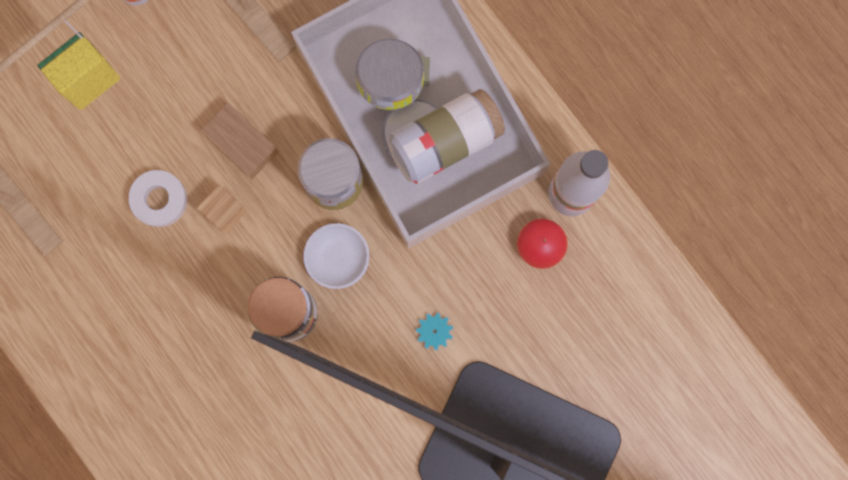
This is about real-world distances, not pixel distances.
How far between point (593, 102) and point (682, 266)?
900 mm

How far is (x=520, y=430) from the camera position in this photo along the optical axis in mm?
1661

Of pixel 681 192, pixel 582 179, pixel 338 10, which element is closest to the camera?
pixel 582 179

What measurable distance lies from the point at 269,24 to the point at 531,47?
3.073 feet

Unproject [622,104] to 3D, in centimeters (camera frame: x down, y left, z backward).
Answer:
(-25.9, -38.0, -254.3)

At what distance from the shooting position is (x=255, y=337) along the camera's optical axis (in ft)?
3.880

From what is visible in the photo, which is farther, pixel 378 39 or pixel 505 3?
pixel 505 3

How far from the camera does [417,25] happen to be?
5.661 ft

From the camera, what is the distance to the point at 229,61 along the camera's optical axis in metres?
1.723

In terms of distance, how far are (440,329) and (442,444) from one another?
0.143m

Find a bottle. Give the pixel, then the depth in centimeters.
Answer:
[579, 182], 153.0 centimeters

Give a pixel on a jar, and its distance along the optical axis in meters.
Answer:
(282, 309), 1.543 meters

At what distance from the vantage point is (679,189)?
2.525 m

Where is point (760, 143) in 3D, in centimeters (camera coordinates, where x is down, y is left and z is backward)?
(-18.4, -64.2, -253.5)

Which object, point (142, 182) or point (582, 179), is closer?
point (582, 179)

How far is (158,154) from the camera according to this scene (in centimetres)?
170.9

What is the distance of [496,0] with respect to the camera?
2.565m

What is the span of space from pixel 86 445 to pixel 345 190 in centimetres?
46.3

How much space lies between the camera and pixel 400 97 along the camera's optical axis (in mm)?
1637
